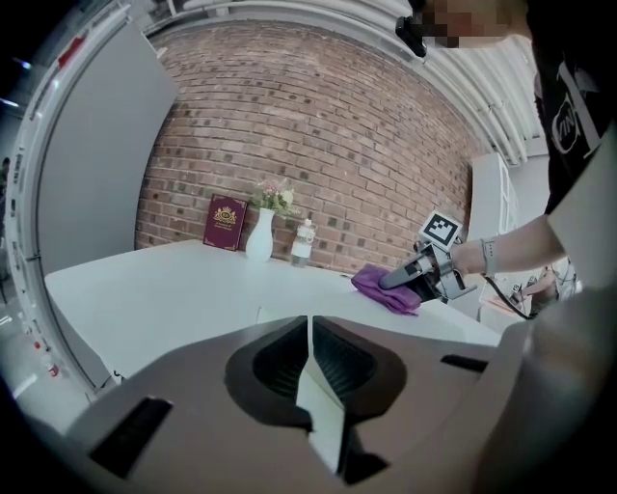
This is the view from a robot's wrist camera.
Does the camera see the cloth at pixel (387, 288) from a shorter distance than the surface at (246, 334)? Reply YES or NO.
NO
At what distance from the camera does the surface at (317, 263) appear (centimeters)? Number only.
70.6
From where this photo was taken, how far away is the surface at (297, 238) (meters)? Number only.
0.603
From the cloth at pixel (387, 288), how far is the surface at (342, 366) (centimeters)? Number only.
23.7
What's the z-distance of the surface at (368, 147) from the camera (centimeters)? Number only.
65.8
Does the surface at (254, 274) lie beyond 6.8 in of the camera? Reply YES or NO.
YES
